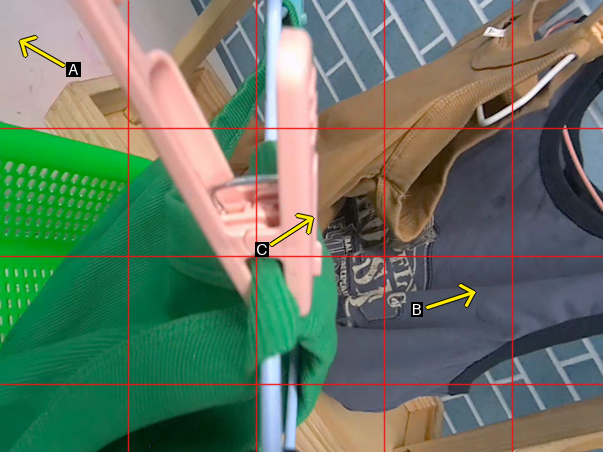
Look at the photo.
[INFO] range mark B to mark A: 48.2 centimetres
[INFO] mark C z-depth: 7.4 centimetres
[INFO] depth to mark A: 42.2 centimetres
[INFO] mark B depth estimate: 37.3 centimetres
